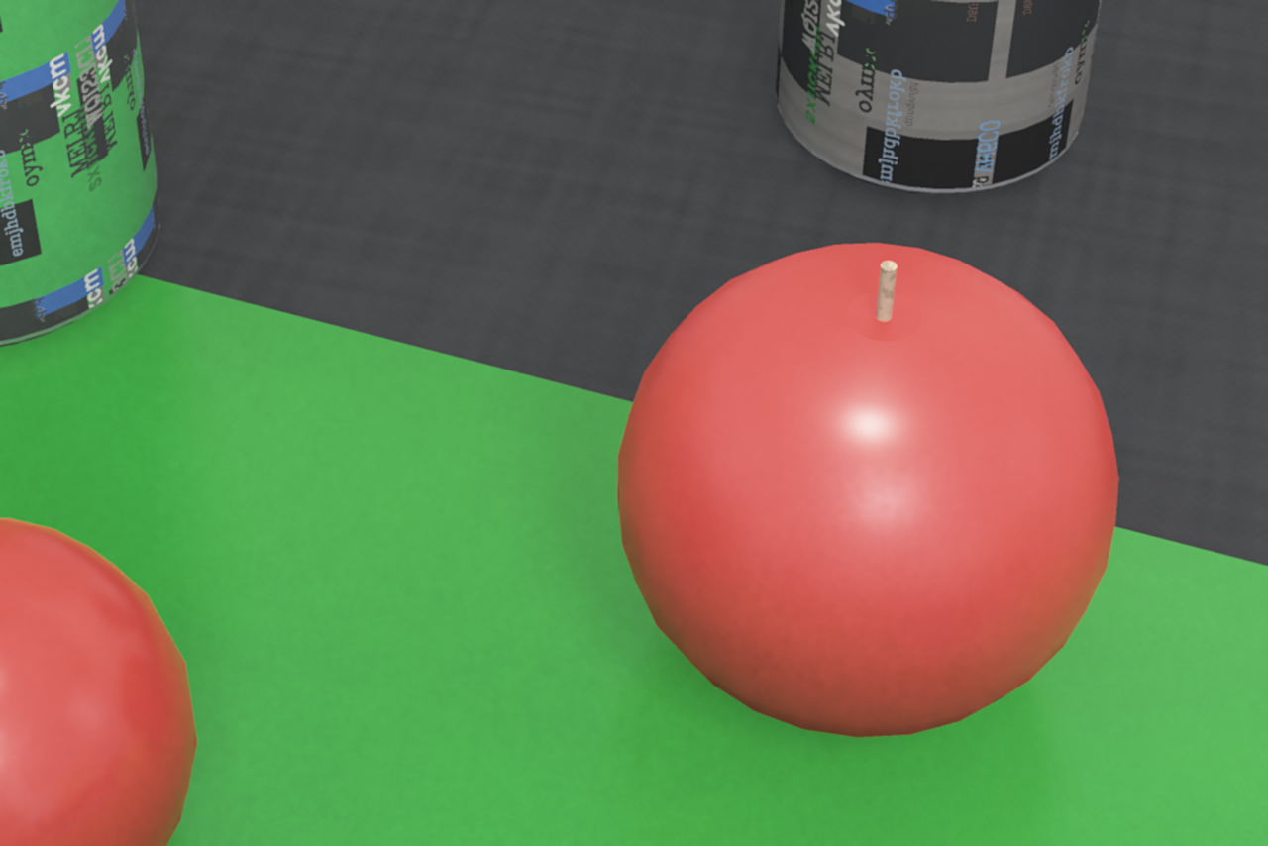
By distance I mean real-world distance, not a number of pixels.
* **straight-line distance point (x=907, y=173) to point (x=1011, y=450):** 0.155 m.
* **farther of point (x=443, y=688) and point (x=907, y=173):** Point (x=907, y=173).
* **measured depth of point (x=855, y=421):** 0.412 m.
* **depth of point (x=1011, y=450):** 0.415 m.
